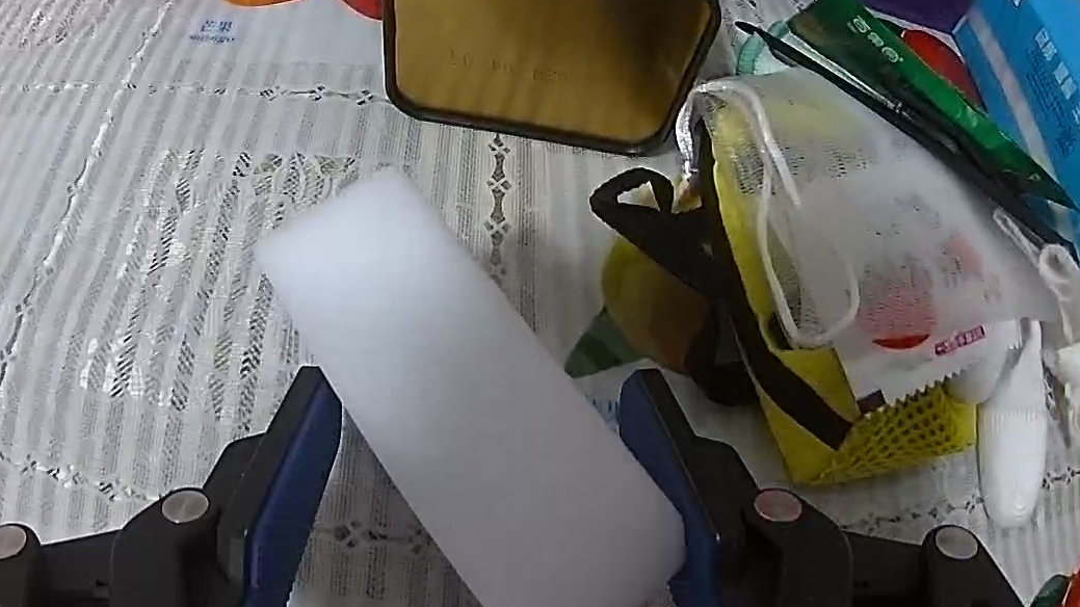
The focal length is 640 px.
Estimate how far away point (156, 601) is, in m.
0.05
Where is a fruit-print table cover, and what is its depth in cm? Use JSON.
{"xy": [12, 307], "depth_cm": 13.8}
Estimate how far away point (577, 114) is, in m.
0.17
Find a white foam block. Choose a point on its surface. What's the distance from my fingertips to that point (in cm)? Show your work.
Where the fingertips would meet: pixel (478, 387), depth ≈ 13.1 cm
White foam block: pixel (544, 513), depth ≈ 8.0 cm
Forward = object depth - fingertip depth = 8.0 - 13.1 = -5.1 cm
Right of the fingertips ≈ 0.9 cm
Down from the fingertips ≈ 0.5 cm
Distance = √(forward² + right² + down²) = √((-5.1)² + 0.9² + 0.5²) = 5.2 cm
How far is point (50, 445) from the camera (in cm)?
12.1
